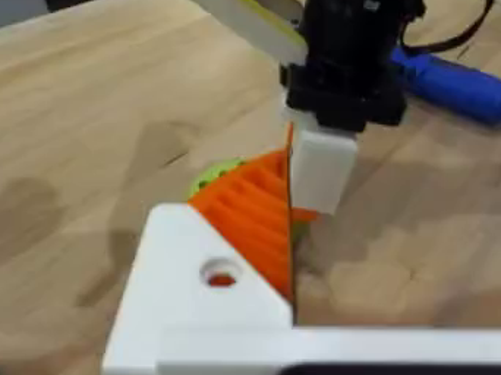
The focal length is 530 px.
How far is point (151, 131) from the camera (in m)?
0.479
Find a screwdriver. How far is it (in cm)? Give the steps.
Location: (457, 87)
Edge pixels: (456, 111), (471, 69)
Apparent size = √((471 − 456)² + (111 − 69)²) = 45 px
Physical size ≈ 4.6 cm
Depth = focal length × physical size ÷ apparent size = 530 × 4.6 ÷ 45 = 54.2 cm
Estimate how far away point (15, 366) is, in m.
0.291
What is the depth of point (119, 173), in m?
0.429
